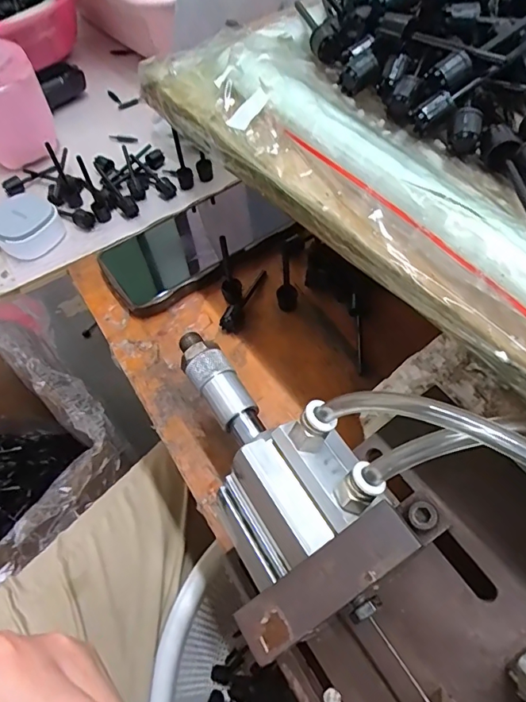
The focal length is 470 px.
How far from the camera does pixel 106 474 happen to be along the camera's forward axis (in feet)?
1.958

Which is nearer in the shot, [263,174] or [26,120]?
[263,174]

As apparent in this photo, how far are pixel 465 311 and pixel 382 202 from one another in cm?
5.8

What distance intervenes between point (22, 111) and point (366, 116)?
0.369 metres

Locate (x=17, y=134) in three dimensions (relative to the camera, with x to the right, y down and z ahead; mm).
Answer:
(-251, -221, 477)

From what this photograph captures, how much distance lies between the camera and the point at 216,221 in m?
0.492

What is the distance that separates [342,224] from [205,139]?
105 mm

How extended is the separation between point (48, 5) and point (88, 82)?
8.6 cm

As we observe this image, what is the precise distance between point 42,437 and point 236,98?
0.808m

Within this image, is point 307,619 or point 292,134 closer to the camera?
point 307,619

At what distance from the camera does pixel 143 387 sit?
332 mm

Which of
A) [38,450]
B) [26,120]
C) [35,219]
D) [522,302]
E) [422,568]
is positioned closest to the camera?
[522,302]

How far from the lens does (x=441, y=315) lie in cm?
17.7

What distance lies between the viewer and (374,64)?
229 millimetres

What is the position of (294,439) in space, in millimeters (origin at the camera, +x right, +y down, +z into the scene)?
(14, 38, 202)

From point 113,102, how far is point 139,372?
36.6 centimetres

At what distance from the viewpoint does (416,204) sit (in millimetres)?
185

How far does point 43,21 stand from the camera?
502mm

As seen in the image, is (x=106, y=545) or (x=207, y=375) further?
(x=106, y=545)

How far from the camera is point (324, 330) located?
13.54 inches

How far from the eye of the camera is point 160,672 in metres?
0.388

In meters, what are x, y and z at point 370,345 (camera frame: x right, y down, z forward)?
(0.075, -0.004, 0.327)

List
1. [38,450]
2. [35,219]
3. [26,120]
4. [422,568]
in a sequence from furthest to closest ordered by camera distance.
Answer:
[38,450] > [26,120] > [35,219] > [422,568]
